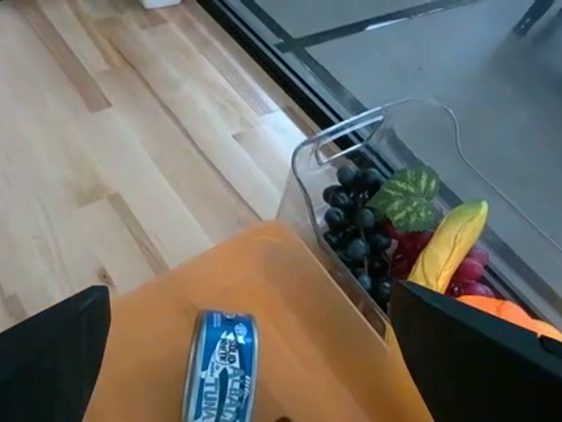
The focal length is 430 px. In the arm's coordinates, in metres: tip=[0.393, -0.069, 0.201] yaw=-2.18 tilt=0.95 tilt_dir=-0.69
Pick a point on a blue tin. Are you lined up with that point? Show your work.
Blue tin: pixel (221, 383)
Spot straight below the gripper: (209, 411)
Offset right in the image ~ 0.005 m
Offset up in the image ~ 0.013 m
Image right, in the arm's axes = (cos(yaw), sin(yaw)) = (cos(-2.18), sin(-2.18)) = (-0.572, -0.820)
Image up, in the arm's axes = (-sin(yaw), cos(yaw)) = (0.820, -0.572)
Move = offset right * image right + offset up * image up = 0.005 * (-0.572, -0.820) + 0.013 * (0.820, -0.572) = (0.008, -0.012) m
Target = tip + move = (0.393, -0.069) + (0.008, -0.012) = (0.401, -0.081) m
Length of the move = sqrt(0.008**2 + (-0.012)**2) = 0.014 m
Lined up (within 0.02 m)? 0.014 < 0.02, so yes
